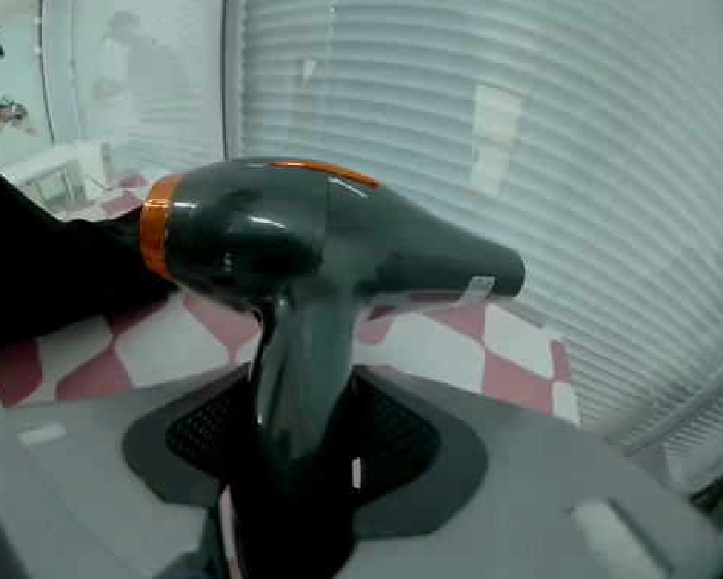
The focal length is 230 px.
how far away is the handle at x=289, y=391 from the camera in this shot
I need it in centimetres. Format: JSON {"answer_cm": 8.4}
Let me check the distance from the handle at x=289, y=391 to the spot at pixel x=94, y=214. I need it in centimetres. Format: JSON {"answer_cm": 46.3}
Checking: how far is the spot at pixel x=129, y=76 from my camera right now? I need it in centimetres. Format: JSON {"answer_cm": 24.0}
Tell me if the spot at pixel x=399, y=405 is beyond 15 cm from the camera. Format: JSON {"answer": false}
